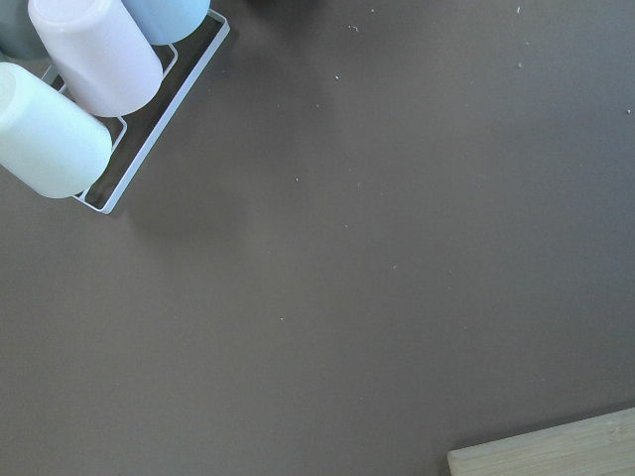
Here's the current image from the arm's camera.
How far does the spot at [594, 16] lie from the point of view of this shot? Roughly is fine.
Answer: 462 mm
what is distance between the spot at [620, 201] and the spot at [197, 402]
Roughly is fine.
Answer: 439 mm
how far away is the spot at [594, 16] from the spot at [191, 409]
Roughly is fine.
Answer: 551 mm
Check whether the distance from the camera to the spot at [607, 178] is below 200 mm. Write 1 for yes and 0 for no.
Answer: 0
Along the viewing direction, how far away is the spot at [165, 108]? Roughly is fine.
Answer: 461 mm
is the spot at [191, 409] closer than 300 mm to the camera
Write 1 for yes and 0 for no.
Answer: 0
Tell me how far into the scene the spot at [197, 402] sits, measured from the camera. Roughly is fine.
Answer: 426 mm
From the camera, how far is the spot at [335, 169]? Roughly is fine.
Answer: 451 mm
